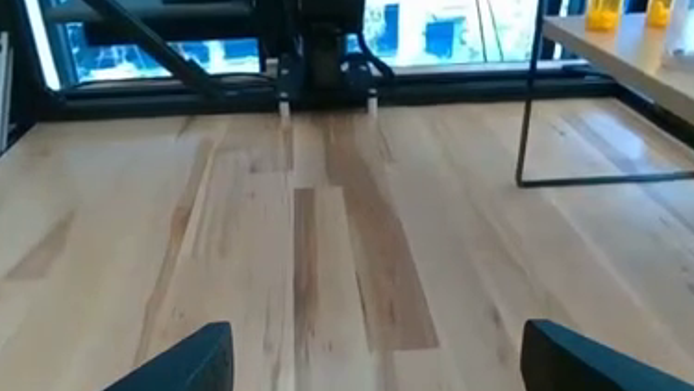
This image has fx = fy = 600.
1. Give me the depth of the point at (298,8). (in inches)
In camera coordinates, the point at (298,8) has a depth of 27.1 in.
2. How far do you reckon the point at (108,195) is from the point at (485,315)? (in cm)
The real-world distance between the point at (108,195) and the point at (485,315) is approximately 35.7 cm.
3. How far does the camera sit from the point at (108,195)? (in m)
From the lens, the point at (108,195) is about 0.545 m away.
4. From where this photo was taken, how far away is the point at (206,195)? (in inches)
The camera is separated from the point at (206,195) by 21.4 in.
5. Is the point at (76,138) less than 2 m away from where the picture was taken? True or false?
true
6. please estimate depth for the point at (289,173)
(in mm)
From the viewpoint of this photo, the point at (289,173) is 582 mm away.
